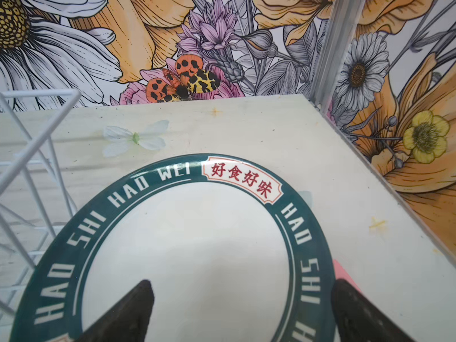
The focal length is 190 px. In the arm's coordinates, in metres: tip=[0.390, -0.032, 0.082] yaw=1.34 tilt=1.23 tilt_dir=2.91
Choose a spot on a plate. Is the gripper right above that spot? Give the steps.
Plate: at (187, 246)
Spot straight below the gripper: (239, 315)
Offset right in the picture ≈ -0.045 m
Offset up in the picture ≈ 0.049 m
Picture right, in the arm's axes = (cos(yaw), sin(yaw)) = (cos(1.34), sin(1.34)) = (0.229, 0.973)
Picture up, in the arm's axes = (-sin(yaw), cos(yaw)) = (-0.973, 0.229)
Move = offset right × picture right + offset up × picture up = -0.045 × (0.229, 0.973) + 0.049 × (-0.973, 0.229) = (-0.058, -0.033) m
New position = tip + move = (0.390, -0.032) + (-0.058, -0.033) = (0.332, -0.065) m
Length of the move = √((-0.058)² + (-0.033)²) = 0.067 m
Lined up (within 0.02 m)? 0.067 ≥ 0.02, so no
